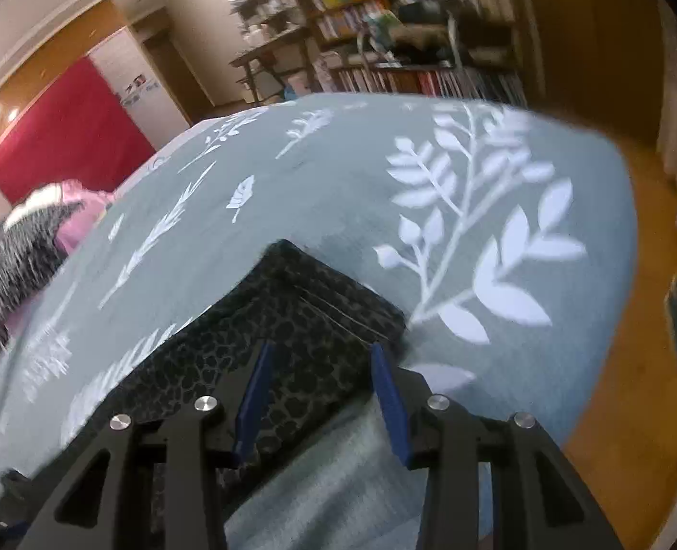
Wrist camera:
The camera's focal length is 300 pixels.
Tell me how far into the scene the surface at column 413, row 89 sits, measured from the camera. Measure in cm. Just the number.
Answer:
165
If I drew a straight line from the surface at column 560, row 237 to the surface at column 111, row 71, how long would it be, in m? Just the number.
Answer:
4.04
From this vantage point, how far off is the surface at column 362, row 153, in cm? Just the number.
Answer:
26
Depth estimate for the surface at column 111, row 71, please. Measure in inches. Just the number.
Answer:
79
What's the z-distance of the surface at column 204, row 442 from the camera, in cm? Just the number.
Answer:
6
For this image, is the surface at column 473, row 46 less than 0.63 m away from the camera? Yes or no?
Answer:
no
